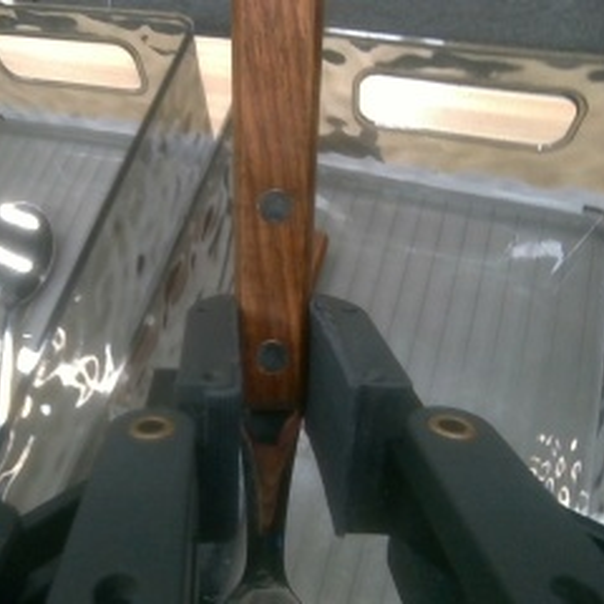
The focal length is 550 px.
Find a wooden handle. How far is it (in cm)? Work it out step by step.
Position in the image: (278, 26)
Edge pixels: (235, 205), (313, 205)
Apparent size = 313 - 235 = 78 px
Real size ≈ 1.2 cm
Distance = focal length × real size / apparent size = 550 × 1.2 / 78 = 8.5 cm
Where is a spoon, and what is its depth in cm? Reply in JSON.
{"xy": [18, 235], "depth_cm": 25.6}
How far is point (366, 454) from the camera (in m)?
0.072
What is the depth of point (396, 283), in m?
0.244
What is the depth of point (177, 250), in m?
0.179
